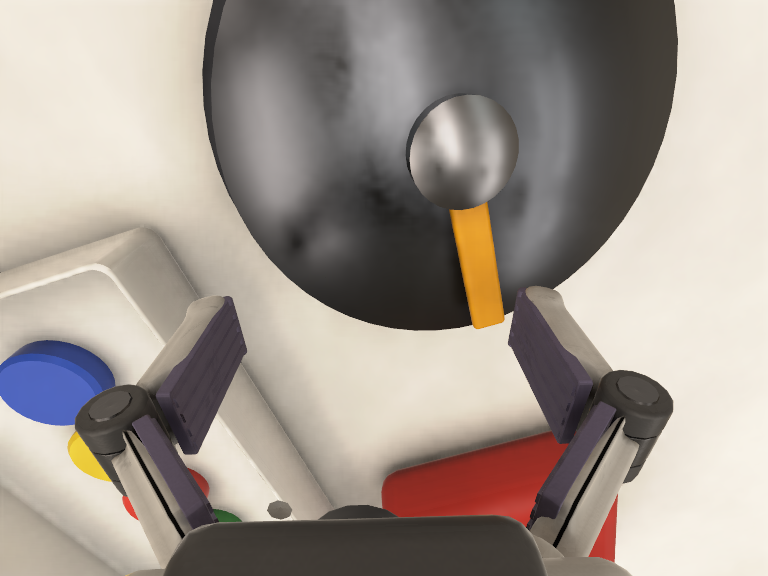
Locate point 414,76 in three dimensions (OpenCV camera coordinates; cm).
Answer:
(1.0, -6.7, 12.1)

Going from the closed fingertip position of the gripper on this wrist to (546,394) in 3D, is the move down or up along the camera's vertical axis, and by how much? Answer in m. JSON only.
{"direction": "down", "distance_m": 0.019}

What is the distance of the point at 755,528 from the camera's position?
434 mm

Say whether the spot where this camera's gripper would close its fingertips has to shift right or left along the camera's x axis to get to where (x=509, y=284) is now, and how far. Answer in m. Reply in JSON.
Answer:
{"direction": "right", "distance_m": 0.057}

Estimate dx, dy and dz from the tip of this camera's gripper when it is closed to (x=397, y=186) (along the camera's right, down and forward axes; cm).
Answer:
(0.8, -4.8, 0.2)

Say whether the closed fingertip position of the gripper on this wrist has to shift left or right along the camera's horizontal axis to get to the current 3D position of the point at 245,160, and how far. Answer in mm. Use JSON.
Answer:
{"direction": "left", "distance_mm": 47}

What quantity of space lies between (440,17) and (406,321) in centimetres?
11.6

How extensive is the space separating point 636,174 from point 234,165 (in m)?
0.155

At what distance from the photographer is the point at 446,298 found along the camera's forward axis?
16.7 cm

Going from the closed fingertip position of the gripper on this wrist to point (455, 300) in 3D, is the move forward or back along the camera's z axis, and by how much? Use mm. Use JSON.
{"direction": "forward", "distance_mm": 32}

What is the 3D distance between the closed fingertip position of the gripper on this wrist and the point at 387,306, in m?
0.034

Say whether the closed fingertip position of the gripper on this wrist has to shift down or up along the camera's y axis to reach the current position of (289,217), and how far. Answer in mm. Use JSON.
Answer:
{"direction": "up", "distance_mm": 38}

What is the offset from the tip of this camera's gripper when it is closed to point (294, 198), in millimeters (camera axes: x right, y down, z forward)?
(-30, -44, 4)

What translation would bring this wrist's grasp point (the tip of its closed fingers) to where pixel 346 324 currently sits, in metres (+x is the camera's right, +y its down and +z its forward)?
(-0.022, 0.013, 0.117)

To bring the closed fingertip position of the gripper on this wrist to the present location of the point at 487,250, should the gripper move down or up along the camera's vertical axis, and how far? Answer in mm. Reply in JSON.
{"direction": "up", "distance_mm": 25}

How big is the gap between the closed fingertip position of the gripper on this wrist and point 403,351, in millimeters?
137

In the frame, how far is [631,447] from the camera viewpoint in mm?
85

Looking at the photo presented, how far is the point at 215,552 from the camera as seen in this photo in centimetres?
3.1

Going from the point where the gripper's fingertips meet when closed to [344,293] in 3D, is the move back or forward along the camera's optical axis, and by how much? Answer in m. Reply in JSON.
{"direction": "forward", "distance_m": 0.030}

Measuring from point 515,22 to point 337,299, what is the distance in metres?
0.118
